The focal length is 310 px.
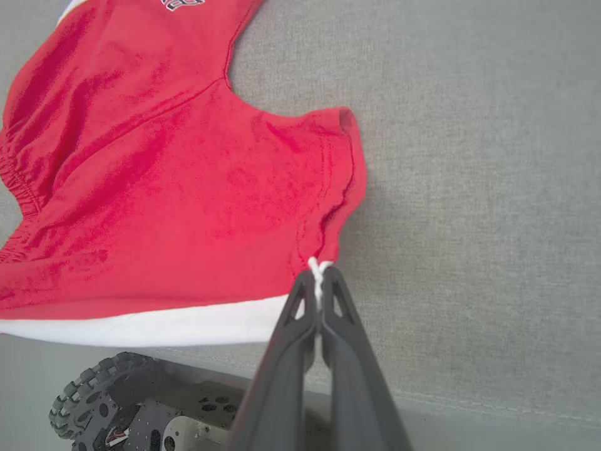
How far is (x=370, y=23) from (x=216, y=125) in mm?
125

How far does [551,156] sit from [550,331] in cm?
9.3

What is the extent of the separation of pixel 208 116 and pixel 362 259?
0.14 meters

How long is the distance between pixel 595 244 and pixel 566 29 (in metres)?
0.12

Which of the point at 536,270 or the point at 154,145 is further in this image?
the point at 154,145

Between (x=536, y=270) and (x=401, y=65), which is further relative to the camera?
(x=401, y=65)

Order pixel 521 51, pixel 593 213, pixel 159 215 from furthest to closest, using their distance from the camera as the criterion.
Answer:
pixel 159 215
pixel 521 51
pixel 593 213

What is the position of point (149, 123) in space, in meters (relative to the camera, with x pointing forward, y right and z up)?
(0.233, -0.109, 0.073)

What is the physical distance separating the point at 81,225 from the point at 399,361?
0.819ft

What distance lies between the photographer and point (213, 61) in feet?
0.76

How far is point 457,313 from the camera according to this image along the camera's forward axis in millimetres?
170

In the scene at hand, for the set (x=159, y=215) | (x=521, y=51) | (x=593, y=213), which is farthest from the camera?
(x=159, y=215)

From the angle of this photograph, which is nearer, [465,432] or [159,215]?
[465,432]

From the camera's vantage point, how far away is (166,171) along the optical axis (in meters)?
0.23

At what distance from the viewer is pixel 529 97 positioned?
171mm

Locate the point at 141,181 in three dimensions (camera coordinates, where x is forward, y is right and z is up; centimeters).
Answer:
(23.5, -11.7, 3.2)

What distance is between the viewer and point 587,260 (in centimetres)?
14.6

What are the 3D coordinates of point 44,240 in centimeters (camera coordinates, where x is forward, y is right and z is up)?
(24.9, -20.3, -1.2)

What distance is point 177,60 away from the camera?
23.7 cm

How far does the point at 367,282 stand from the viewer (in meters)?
0.19

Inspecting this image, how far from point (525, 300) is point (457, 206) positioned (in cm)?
6.2

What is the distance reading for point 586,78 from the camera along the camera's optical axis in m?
0.16

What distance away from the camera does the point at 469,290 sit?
16.9 cm
